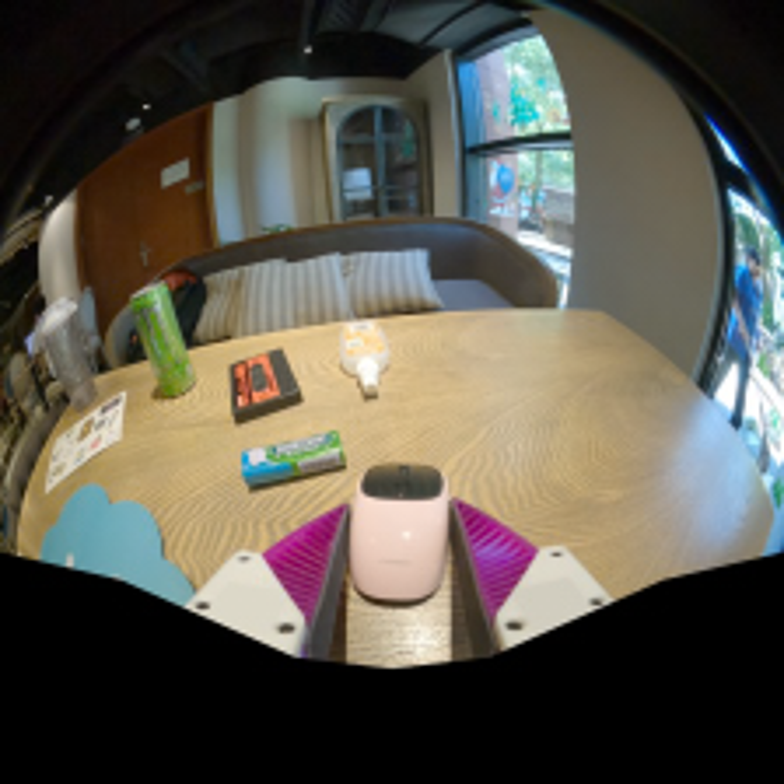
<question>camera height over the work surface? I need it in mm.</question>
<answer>189 mm</answer>
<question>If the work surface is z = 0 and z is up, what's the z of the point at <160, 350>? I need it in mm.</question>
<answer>70 mm</answer>
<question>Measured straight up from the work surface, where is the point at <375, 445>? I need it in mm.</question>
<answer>0 mm</answer>
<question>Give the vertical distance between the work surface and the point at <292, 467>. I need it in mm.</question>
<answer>16 mm</answer>
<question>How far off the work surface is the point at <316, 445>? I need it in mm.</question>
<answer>21 mm</answer>
